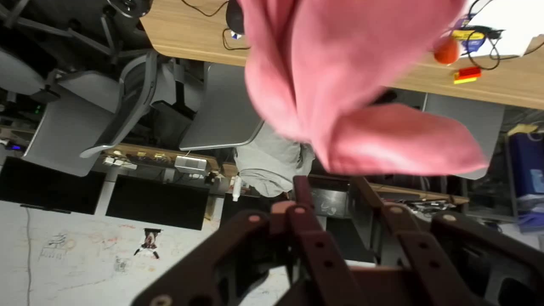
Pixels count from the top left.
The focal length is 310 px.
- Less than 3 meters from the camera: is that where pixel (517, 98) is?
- Yes.
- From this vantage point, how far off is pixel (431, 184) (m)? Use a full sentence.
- From where the picture was taken, pixel (431, 184) is about 2.915 meters away.
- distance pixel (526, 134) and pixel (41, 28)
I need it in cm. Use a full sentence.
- The distance of pixel (526, 134) from pixel (41, 28) is about 391.7 centimeters.
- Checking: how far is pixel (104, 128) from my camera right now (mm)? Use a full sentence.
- Pixel (104, 128) lies at roughly 2268 millimeters from the camera.
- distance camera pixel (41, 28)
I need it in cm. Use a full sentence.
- The distance from the camera to pixel (41, 28) is 216.8 centimeters.
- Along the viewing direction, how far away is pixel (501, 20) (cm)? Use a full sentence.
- The distance between the lens and pixel (501, 20) is 83.3 centimeters.
